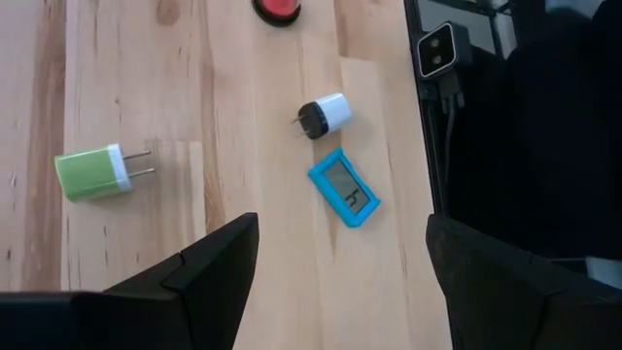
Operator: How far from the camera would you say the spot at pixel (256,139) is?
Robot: Around 262 millimeters.
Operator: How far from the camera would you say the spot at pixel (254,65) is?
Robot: Around 272 millimeters.
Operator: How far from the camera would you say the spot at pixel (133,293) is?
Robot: Around 57 millimeters.
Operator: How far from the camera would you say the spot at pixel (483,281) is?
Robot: Around 75 millimeters.
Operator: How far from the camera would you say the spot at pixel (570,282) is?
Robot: Around 61 millimeters.
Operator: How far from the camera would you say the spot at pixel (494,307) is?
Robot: Around 71 millimeters.
